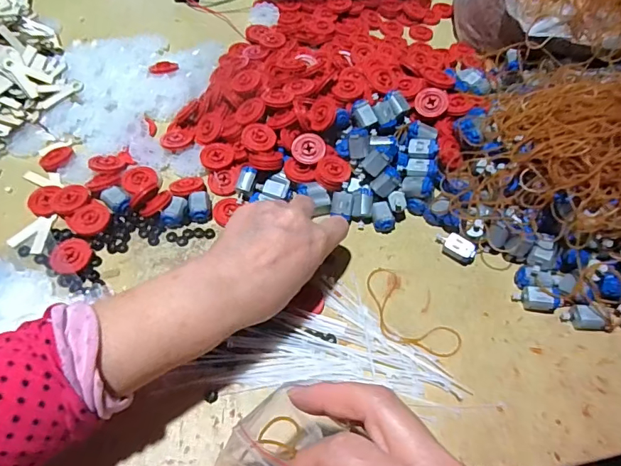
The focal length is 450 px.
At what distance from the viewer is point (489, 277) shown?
0.404 metres

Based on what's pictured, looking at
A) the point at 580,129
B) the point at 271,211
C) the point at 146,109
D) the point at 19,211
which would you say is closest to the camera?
the point at 271,211

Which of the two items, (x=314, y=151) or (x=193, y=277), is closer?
(x=193, y=277)

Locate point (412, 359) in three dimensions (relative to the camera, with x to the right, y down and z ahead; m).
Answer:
(0.080, 0.099, 0.354)

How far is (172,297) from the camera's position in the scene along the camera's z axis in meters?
0.272

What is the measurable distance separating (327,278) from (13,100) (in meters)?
0.367

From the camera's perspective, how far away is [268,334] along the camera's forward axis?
0.358 meters

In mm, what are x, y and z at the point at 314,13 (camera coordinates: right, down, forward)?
(5, -289, 596)

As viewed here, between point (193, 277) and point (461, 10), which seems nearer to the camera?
point (193, 277)

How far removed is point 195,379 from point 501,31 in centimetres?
51.3

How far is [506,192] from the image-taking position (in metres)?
0.405

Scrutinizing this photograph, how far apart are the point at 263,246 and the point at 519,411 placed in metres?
0.226

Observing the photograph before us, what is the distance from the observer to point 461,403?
337 millimetres

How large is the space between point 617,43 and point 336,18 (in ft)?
1.056

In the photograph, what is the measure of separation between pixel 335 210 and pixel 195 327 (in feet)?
0.630

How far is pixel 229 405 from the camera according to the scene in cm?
33.0

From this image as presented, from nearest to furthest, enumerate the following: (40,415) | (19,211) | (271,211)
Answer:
1. (40,415)
2. (271,211)
3. (19,211)

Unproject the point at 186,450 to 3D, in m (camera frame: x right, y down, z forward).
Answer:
(-0.086, 0.151, 0.313)

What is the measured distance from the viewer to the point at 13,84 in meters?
0.458

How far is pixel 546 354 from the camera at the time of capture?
14.34 inches

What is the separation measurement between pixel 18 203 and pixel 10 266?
7.0 cm

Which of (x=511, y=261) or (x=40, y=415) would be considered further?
(x=511, y=261)

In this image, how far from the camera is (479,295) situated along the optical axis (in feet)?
1.286
